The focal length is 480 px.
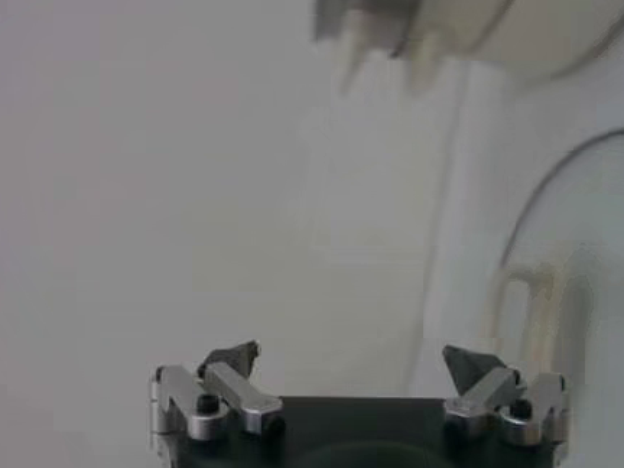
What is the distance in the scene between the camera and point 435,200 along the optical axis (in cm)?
72.0

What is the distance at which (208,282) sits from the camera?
72.2 cm

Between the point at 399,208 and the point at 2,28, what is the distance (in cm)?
63.2

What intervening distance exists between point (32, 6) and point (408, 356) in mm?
751

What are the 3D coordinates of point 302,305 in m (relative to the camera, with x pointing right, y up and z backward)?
(-0.014, -0.108, -0.724)

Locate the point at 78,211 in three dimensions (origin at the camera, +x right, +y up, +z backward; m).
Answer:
(-0.345, 0.033, -0.717)

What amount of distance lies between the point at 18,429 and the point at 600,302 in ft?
2.613

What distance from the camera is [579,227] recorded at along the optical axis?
341 millimetres

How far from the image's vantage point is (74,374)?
2.371 feet

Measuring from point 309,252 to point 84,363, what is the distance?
376mm

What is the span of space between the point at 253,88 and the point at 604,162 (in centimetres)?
51.9

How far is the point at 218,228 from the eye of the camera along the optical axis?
2.366 ft

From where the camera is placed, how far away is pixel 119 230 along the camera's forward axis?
0.719 metres

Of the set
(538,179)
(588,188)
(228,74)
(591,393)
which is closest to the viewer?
(591,393)

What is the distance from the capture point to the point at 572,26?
1.049 feet

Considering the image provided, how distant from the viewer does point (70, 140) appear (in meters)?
0.713

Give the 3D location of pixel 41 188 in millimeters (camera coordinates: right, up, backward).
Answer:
(-399, 67, -715)

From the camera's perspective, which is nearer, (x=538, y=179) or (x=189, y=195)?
(x=538, y=179)

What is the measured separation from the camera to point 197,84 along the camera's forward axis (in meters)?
0.716

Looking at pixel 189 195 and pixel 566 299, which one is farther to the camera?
pixel 189 195

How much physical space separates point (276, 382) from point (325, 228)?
24.5 cm

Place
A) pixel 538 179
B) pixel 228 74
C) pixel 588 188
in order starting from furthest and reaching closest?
1. pixel 228 74
2. pixel 538 179
3. pixel 588 188

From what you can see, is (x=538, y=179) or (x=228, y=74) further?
(x=228, y=74)
